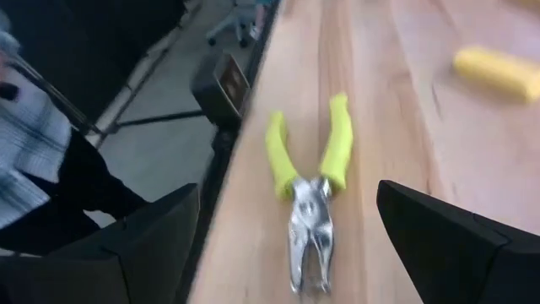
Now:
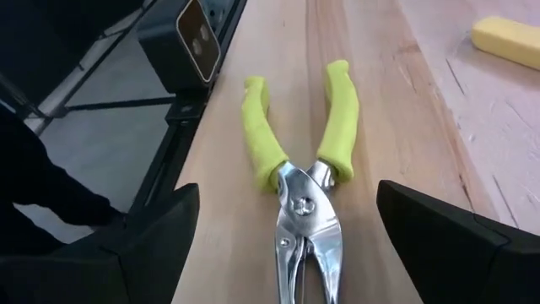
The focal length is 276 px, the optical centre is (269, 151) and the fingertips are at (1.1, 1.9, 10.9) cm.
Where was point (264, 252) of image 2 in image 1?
[281, 245]
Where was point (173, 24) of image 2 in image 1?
[215, 79]
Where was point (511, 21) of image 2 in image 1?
[486, 51]
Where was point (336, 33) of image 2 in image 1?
[343, 66]
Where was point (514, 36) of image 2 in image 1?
[485, 65]
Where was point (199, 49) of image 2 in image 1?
[233, 90]
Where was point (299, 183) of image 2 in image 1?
[305, 193]
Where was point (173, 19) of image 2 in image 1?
[215, 75]
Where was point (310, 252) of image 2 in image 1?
[312, 244]
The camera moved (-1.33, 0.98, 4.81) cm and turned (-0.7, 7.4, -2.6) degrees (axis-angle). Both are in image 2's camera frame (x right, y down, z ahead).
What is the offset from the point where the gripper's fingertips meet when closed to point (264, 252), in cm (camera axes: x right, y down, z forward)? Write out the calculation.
Match in image 1: (281, 245)
Lens distortion: small
With the camera's turn undone = (281, 245) rotated by (0.7, -7.4, 2.6) degrees = (241, 241)
Parallax in x = 241 − 264 = -23 px
Pixels from centre = 241 − 269 = -28 px
Depth = (focal length × move right − pixels from centre × move ahead) / parallax = (276 × (-1.33) − (-28) × 4.81) / (-23) = (-367.08 − (-134.68)) / (-23) = -232.4 / (-23) = 10.1 cm
Right of the camera = (x − centre x) × depth / focal length = (264 − 269) × 10.1 / 276 = -0.2 cm
Down from the camera = (y − centre y) × depth / focal length = (252 − 151) × 10.1 / 276 = 3.7 cm
From the fingertips = (right, down, depth) − fingertips = (-0.2, 3.7, 10.1) − (1.1, 1.9, 10.9) = (-1.3, 1.8, -0.8) cm
Between the fingers? maybe
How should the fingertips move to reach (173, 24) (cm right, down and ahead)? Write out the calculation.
Match in image 1: (215, 79)
Lens distortion: small
With the camera's turn undone = (215, 79) rotated by (0.7, -7.4, 2.6) degrees = (180, 70)
Parallax in y = 70 − 24 = 46 px
Pixels from centre = 70 − 151 = -81 px
Depth = (focal length × move down − pixels from centre × move ahead) / parallax = (276 × 0.98 − (-81) × 4.81) / 46 = (270.48 − (-389.61)) / 46 = 660.09 / 46 = 14.3 cm
Right of the camera = (x − centre x) × depth / focal length = (173 − 269) × 14.3 / 276 = -5.0 cm
Down from the camera = (y − centre y) × depth / focal length = (24 − 151) × 14.3 / 276 = -6.6 cm
From the fingertips = (right, down, depth) − fingertips = (-5.0, -6.6, 14.3) − (1.1, 1.9, 10.9) = (-6.1, -8.5, 3.4) cm
Between the fingers? no
